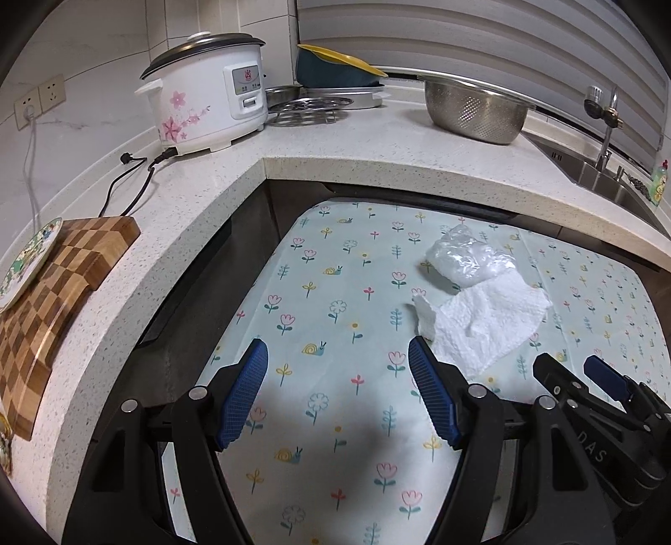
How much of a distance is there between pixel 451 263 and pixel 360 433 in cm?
17.3

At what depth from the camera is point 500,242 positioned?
307 millimetres

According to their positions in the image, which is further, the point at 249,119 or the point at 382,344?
the point at 249,119

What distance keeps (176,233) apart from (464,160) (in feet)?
1.29

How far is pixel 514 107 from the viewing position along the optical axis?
339mm

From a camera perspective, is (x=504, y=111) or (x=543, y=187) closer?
(x=543, y=187)

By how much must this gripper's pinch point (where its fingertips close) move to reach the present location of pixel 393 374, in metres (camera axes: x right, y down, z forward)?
(0.048, 0.050, 0.069)

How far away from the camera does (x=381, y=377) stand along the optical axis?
0.650 ft

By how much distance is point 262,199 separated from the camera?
1.334ft

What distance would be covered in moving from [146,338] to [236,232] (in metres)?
0.20

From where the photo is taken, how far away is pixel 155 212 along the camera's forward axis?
0.883 ft

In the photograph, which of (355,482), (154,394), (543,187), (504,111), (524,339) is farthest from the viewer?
(504,111)

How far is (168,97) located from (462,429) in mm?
528

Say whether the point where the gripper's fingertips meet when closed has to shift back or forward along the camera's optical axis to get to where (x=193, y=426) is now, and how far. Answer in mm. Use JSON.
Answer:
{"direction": "back", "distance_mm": 74}

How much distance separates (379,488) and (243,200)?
36.0 centimetres

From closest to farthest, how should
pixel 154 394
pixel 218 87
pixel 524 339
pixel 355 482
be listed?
pixel 355 482
pixel 524 339
pixel 154 394
pixel 218 87

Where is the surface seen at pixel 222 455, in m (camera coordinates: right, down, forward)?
(-0.091, 0.146, 0.152)

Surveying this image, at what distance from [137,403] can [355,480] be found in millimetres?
154

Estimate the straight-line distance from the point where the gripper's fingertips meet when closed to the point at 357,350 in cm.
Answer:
9.6

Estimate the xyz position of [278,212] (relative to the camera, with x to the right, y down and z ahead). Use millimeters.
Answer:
(-105, -108, 454)

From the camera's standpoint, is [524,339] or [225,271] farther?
[225,271]

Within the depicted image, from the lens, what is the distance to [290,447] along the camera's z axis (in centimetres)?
16.1

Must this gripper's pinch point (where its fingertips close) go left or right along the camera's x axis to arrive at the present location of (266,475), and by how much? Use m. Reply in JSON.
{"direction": "left", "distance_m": 0.052}

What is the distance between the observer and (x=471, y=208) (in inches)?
13.20

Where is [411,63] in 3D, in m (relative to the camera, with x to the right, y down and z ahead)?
(0.248, -0.686, 0.618)

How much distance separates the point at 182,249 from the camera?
0.24m

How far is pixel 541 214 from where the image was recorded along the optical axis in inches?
11.44
